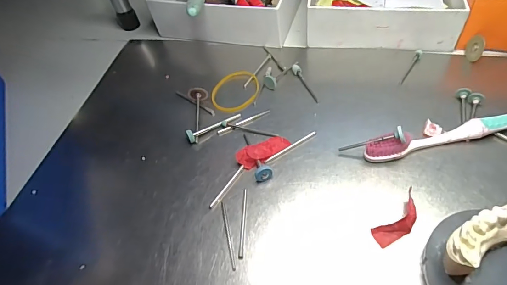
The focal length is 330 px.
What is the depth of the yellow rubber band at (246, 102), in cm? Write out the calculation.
Edges: (211, 92), (259, 92)
Physical size ≈ 4.1 cm
Size in the image = 259 − 211 = 48 px
Depth = focal length × physical size ÷ size in the image = 330 × 4.1 ÷ 48 = 28.2 cm
